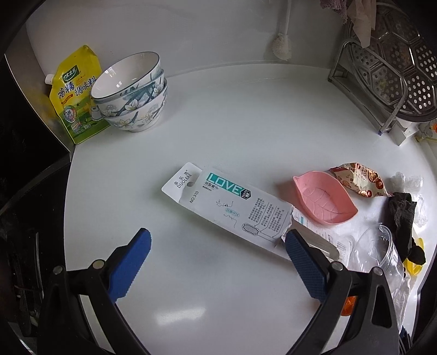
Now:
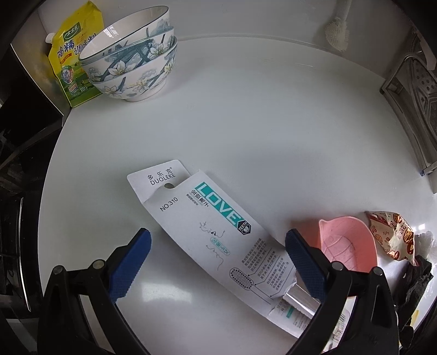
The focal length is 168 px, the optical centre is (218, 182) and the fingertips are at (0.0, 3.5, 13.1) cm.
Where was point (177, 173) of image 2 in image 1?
[192, 172]
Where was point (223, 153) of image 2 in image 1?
[218, 151]
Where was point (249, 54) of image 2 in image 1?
[218, 80]
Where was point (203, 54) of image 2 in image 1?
[183, 86]
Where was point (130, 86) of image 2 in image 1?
[141, 118]
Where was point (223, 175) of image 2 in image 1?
[223, 164]
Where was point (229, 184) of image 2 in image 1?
[228, 168]
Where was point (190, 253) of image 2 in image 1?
[215, 222]
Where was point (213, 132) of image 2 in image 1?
[208, 140]
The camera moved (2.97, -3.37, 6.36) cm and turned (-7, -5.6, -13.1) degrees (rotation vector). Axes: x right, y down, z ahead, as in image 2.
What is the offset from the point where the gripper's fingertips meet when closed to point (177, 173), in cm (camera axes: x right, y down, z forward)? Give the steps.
Match in image 1: (192, 172)
Lens distortion: small
Corrected for the turn = (192, 172) rotated by (7, 5.6, 13.1) degrees = (214, 148)
Disparity in x = 214 - 177 = 37 px
Pixels from centre = 214 - 218 = -4 px
Depth = (focal length * move right - pixels from centre * move ahead) / disparity = (168 * 2.97 - (-4) * 6.36) / 37 = (498.96 - (-25.44)) / 37 = 524.4 / 37 = 14.2 cm
Right of the camera = (x - centre x) * depth / focal length = (177 - 218) * 14.2 / 168 = -3.5 cm
Down from the camera = (y - centre y) * depth / focal length = (173 - 182) * 14.2 / 168 = -0.8 cm
Offset = (right, down, depth) - fingertips = (-3.5, -0.8, 14.2) - (0.0, 3.5, 13.1) = (-3.5, -4.3, 1.1) cm
Between the fingers? no
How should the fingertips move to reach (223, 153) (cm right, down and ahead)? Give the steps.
Match in image 1: (218, 151)
Lens distortion: small
Corrected for the turn = (218, 151) rotated by (7, 5.6, 13.1) degrees = (244, 132)
Disparity in x = 244 - 223 = 21 px
Pixels from centre = 244 - 218 = 26 px
Depth = (focal length * move right - pixels from centre * move ahead) / disparity = (168 * 2.97 - 26 * 6.36) / 21 = (498.96 - 165.36) / 21 = 333.6 / 21 = 15.9 cm
Right of the camera ≈ 0.5 cm
Down from the camera ≈ -2.9 cm
Offset = (right, down, depth) - fingertips = (0.5, -2.9, 15.9) - (0.0, 3.5, 13.1) = (0.5, -6.4, 2.8) cm
Between the fingers? no
